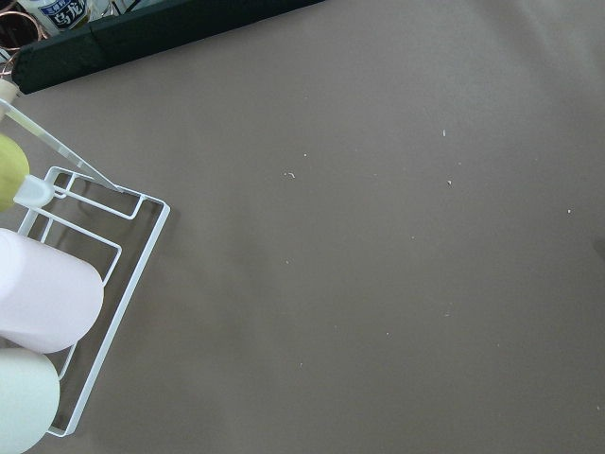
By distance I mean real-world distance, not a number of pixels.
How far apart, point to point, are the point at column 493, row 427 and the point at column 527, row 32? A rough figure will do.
417 mm
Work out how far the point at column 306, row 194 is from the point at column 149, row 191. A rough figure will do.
164 mm
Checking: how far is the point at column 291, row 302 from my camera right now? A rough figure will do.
421 mm
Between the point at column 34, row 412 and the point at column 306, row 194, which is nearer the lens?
The point at column 34, row 412
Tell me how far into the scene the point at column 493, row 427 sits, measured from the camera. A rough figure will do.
383 mm
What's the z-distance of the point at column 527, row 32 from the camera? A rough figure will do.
491 mm
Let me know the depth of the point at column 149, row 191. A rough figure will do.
460 mm
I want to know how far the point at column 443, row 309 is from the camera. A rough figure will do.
412 mm
